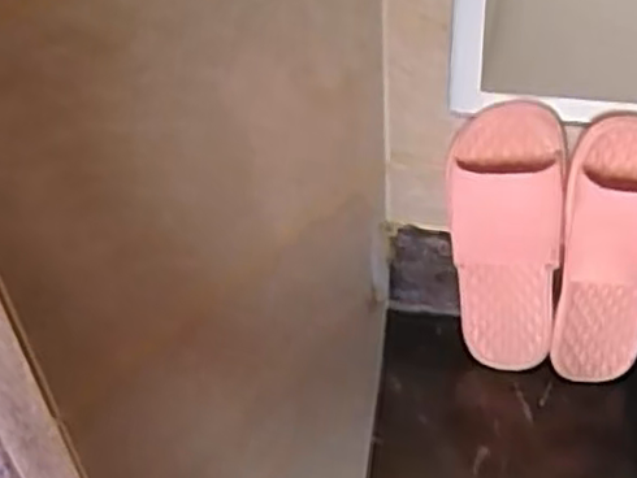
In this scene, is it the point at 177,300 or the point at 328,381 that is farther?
the point at 328,381

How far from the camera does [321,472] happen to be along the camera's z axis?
3.488ft

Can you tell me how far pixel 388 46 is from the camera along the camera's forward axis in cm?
76.0

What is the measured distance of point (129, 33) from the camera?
53.9 centimetres

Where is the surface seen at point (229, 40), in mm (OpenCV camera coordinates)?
(-61, -137, 618)

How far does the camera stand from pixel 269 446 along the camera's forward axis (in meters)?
0.917

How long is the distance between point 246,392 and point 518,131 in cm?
33.7

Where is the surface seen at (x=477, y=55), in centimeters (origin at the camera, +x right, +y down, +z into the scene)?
(13.4, -15.4, 75.3)

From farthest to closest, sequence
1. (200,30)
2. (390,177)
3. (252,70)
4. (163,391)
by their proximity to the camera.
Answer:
1. (390,177)
2. (163,391)
3. (252,70)
4. (200,30)

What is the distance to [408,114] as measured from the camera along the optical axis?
793 millimetres

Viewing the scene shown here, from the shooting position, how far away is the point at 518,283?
32.35 inches

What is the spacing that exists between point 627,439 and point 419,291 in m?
0.243

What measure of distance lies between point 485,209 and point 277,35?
0.835 feet

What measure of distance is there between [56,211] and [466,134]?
1.211 feet

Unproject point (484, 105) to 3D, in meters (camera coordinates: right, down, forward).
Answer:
(0.142, -0.114, 0.767)

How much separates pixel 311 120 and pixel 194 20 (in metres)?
0.190

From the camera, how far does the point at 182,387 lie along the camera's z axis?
738 mm

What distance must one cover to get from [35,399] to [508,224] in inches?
16.53

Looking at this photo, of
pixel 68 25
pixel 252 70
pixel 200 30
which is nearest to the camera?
pixel 68 25

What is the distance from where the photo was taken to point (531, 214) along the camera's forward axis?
2.548ft

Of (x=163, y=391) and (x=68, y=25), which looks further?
(x=163, y=391)

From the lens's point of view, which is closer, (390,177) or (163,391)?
(163,391)

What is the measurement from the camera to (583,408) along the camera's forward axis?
86.1 cm
